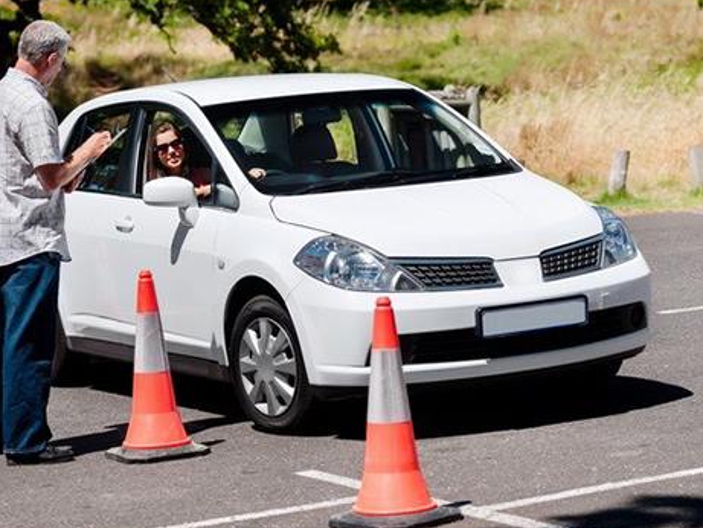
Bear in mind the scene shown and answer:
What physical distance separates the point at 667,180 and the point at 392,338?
1792 cm

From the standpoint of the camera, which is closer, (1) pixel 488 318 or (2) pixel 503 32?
(1) pixel 488 318

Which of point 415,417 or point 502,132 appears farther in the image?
point 502,132

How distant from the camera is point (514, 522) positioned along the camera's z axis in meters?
7.98

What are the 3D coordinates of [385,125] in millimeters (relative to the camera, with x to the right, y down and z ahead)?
(176, -723, 11414)

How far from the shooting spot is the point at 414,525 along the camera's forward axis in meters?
7.91

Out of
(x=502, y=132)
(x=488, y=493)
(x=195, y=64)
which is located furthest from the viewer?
(x=195, y=64)

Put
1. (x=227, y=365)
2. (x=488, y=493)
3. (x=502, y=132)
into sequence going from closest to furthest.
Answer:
(x=488, y=493), (x=227, y=365), (x=502, y=132)

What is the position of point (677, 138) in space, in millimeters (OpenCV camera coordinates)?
(4011, -1546, 26801)

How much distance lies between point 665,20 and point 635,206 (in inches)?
1035

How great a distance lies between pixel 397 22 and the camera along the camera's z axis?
179ft

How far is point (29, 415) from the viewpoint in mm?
9986

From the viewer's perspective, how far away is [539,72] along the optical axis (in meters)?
40.8

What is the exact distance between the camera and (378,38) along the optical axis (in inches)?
2013

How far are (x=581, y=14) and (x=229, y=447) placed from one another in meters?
41.5

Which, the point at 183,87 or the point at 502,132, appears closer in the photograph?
the point at 183,87

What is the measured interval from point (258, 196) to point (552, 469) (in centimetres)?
235

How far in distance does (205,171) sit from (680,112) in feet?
56.8

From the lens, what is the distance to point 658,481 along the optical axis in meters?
8.58

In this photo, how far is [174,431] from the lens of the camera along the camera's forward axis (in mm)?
9919

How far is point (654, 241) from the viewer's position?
19749 millimetres

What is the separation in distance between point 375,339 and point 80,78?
34.3m

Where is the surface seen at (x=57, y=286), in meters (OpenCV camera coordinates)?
(-1.36, 0.10, 10.06)
